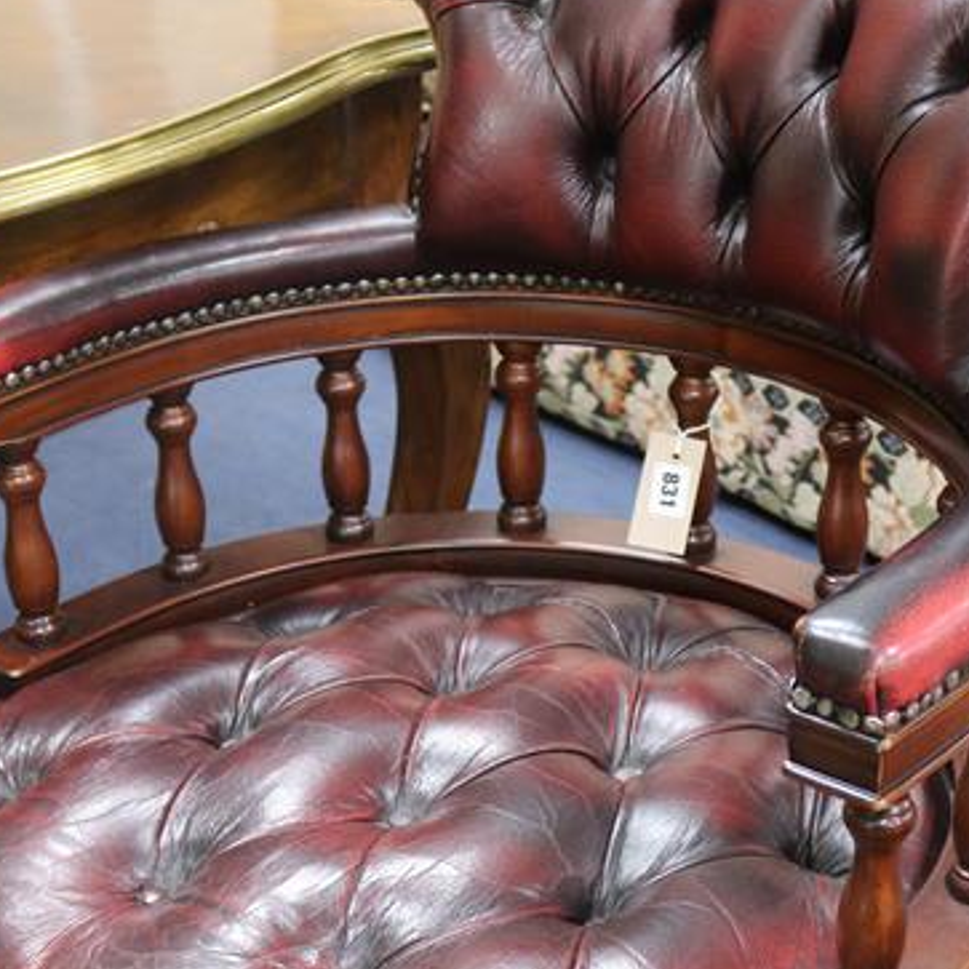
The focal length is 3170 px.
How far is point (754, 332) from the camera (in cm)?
164.5
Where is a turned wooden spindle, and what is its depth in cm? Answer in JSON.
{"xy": [871, 914], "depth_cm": 134.2}
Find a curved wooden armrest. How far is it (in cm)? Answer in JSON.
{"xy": [150, 297], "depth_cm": 162.5}
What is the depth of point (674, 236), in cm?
163.5
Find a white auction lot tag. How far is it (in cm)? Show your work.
Pixel: (666, 492)
Edges: (652, 548), (679, 433)
Apparent size = sqrt((679 - 652)^2 + (548 - 433)^2) = 118 px
Actual size ≈ 6.3 cm
Depth = focal length * actual size / apparent size = 3170 * 6.3 / 118 = 169.2 cm
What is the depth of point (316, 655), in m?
1.640
